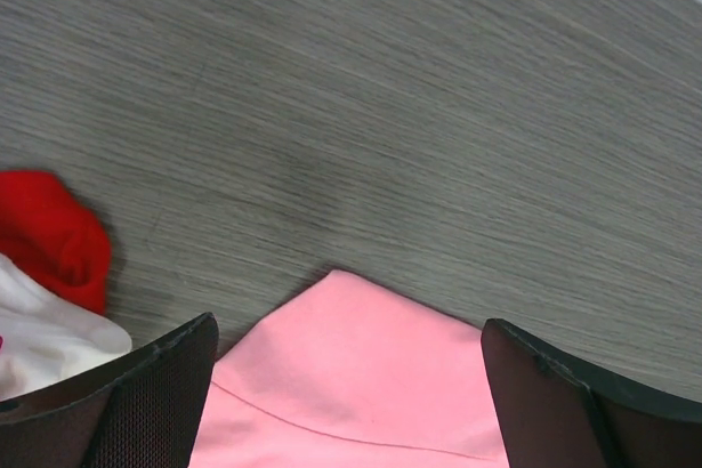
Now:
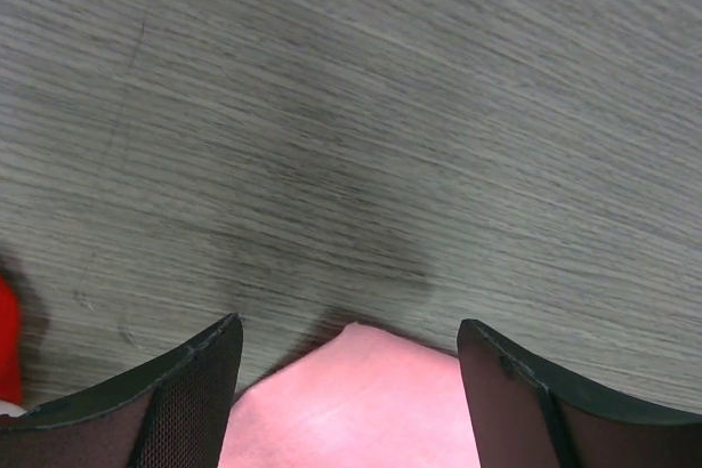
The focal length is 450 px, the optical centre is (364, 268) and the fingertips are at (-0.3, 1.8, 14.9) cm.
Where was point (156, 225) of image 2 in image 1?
[203, 194]
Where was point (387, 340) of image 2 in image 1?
[362, 284]
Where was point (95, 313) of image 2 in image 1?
[157, 256]
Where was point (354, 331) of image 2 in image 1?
[336, 276]
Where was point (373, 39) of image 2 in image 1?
[349, 75]
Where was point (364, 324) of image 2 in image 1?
[344, 272]
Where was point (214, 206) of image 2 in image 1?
[242, 182]
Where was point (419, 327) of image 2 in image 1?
[385, 277]
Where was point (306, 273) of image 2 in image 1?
[303, 232]
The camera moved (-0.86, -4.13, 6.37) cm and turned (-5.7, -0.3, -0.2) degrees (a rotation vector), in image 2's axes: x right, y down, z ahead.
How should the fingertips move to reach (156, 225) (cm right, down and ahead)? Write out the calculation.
In image 1: (203, 194)
Lens distortion: small
Corrected for the turn = (203, 194) rotated by (5.7, 0.3, 0.2) degrees = (203, 147)
Shift in y = 147 - 225 = -78 px
Pixels from centre = 147 - 268 = -121 px
Depth = (focal length × move down - pixels from centre × move ahead) / shift = (450 × (-4.13) - (-121) × 6.37) / (-78) = (-1858.5 - (-770.77)) / (-78) = -1087.73 / (-78) = 13.9 cm
Right of the camera = (x - centre x) × depth / focal length = (156 - 364) × 13.9 / 450 = -6.4 cm
Down from the camera = (y - centre y) × depth / focal length = (225 - 268) × 13.9 / 450 = -1.3 cm
From the fingertips = (right, down, depth) - fingertips = (-6.4, -1.3, 13.9) - (-0.3, 1.8, 14.9) = (-6.1, -3.1, -1.0) cm
Would the fingertips close on that exact spot? no
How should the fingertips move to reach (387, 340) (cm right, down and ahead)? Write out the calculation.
In image 1: (362, 284)
Lens distortion: small
Corrected for the turn = (362, 284) rotated by (5.7, 0.3, 0.2) degrees = (364, 239)
Shift in y = 239 - 340 = -101 px
Pixels from centre = 239 - 268 = -29 px
Depth = (focal length × move down - pixels from centre × move ahead) / shift = (450 × (-4.13) - (-29) × 6.37) / (-101) = (-1858.5 - (-184.73)) / (-101) = -1673.77 / (-101) = 16.6 cm
Right of the camera = (x - centre x) × depth / focal length = (387 - 364) × 16.6 / 450 = 0.8 cm
Down from the camera = (y - centre y) × depth / focal length = (340 - 268) × 16.6 / 450 = 2.7 cm
From the fingertips = (right, down, depth) - fingertips = (0.8, 2.7, 16.6) - (-0.3, 1.8, 14.9) = (1.1, 0.9, 1.7) cm
Would the fingertips close on that exact spot? maybe
